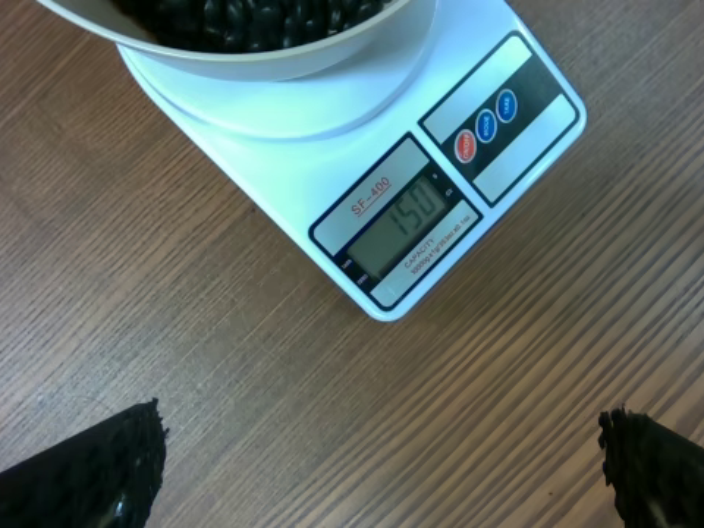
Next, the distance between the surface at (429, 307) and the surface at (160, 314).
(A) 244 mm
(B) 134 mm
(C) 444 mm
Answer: B
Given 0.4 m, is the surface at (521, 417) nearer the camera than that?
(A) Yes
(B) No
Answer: A
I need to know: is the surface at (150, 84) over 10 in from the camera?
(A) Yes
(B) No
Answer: B
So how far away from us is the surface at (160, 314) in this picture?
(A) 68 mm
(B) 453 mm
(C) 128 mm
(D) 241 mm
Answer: D
